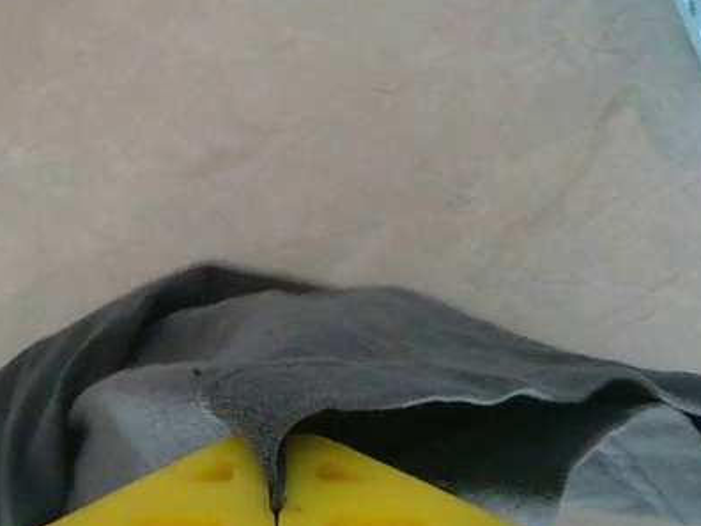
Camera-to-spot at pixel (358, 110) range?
Looks like 316 mm.
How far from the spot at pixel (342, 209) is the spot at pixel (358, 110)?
Straight line: 46 mm.
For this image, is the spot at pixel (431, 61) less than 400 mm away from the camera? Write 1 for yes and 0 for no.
1
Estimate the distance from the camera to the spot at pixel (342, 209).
I'd say 314 mm.
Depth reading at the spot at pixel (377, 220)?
It's roughly 310 mm from the lens.
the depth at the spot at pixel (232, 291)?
The depth is 323 mm.
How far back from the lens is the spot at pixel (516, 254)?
It's about 295 mm away.
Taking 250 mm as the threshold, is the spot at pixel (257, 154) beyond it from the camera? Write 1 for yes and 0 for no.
1
